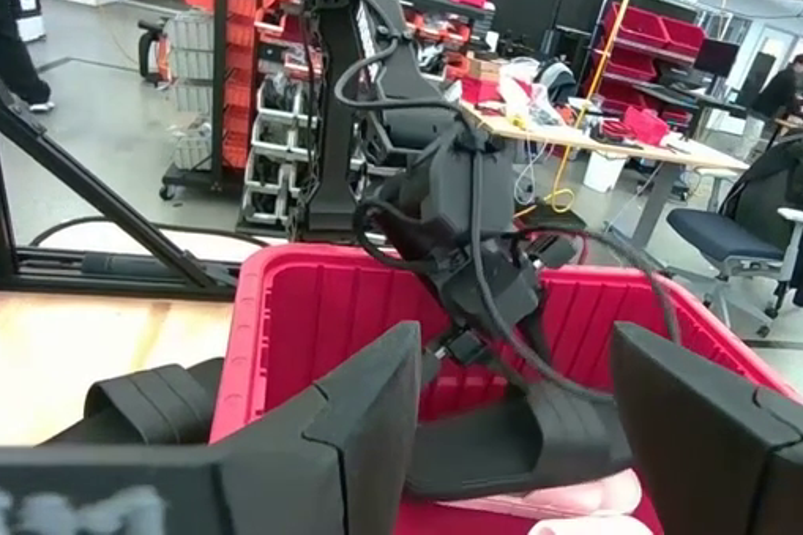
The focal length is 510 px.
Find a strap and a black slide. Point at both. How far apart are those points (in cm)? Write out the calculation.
Strap: pixel (576, 437), depth: about 42.8 cm
Black slide: pixel (541, 441), depth: about 44.9 cm
Difference in the image plane: about 2.8 cm
Depth difference = 44.9 - 42.8 = 2.1 cm
Straight-line distance = sqrt(difference in the image plane^2 + depth difference^2) = sqrt(2.8^2 + 2.1^2) = 3.5 cm
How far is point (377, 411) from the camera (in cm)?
7.1
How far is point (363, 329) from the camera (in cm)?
47.0
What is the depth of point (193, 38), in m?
2.08
